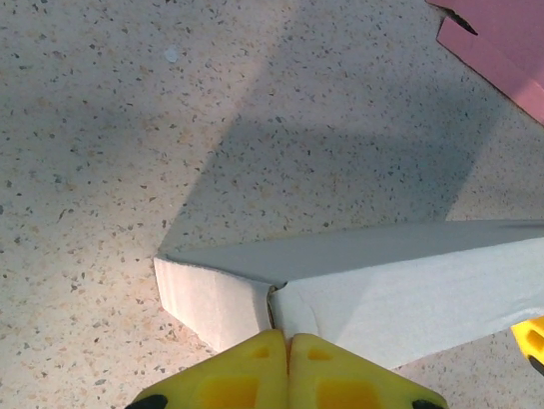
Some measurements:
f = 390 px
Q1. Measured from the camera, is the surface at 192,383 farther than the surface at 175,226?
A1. no

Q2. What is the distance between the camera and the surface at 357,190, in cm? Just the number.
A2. 27.1

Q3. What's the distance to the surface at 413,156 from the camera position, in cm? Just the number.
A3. 30.0

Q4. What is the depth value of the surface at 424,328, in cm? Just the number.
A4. 12.0

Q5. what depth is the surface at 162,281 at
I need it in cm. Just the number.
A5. 19.4

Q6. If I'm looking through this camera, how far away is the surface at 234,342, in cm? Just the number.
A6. 12.1

